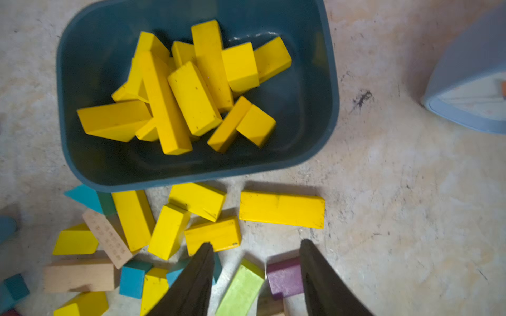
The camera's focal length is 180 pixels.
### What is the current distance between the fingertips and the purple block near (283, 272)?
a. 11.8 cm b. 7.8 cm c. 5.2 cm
a

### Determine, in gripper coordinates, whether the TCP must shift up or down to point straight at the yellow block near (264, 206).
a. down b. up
a

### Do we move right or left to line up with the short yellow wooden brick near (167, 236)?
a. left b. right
a

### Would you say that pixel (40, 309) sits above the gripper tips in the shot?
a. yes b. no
b

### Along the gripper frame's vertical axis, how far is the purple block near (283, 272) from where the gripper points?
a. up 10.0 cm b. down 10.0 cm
b

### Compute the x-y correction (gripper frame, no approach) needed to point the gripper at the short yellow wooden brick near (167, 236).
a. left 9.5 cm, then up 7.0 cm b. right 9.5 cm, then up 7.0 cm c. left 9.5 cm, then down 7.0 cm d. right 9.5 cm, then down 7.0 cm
c

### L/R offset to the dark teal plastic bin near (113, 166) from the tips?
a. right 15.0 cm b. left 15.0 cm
b

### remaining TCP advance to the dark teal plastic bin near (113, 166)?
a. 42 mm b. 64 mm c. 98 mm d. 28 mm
c

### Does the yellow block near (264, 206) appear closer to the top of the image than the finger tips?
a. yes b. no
a

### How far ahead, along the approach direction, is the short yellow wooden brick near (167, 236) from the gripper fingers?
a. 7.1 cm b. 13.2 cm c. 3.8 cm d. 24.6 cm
a

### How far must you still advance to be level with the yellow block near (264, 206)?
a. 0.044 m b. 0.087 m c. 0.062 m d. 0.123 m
b

